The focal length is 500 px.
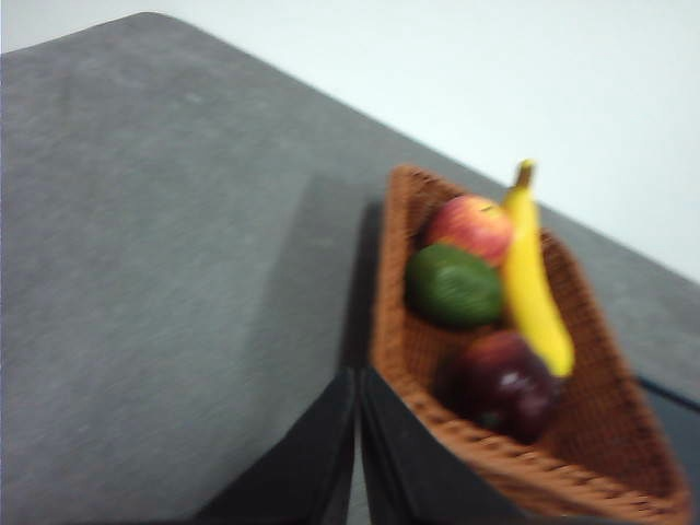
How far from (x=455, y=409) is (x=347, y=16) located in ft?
1.70

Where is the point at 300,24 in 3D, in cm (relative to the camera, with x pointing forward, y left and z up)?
(63.6, 7.4, 30.5)

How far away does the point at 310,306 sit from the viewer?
1.106 ft

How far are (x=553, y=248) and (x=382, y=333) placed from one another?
0.28 meters

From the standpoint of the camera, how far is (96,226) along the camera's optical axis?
0.30m

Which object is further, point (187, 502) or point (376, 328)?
point (376, 328)

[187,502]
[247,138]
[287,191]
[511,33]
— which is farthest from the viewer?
[511,33]

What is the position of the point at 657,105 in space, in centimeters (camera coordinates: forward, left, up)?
(67.0, -40.2, 21.2)

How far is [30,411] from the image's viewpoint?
0.681 feet

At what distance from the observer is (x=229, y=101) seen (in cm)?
52.9

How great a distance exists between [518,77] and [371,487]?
0.66 metres

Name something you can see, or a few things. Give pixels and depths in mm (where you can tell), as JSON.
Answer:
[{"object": "banana", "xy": [531, 275], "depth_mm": 404}, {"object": "gray counter", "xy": [165, 275], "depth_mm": 299}, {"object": "red apple", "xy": [470, 229], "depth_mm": 391}, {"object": "plum", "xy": [498, 383], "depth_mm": 287}, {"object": "brown wicker basket", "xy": [399, 362]}, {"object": "dark green oval fruit", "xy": [454, 287], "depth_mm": 344}]

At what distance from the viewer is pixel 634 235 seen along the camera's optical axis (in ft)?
2.59

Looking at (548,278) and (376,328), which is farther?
(548,278)

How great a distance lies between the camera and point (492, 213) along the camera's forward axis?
40.4 cm

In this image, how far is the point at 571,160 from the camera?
722 mm

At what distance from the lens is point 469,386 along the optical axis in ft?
0.98

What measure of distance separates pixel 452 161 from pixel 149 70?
41.6 cm
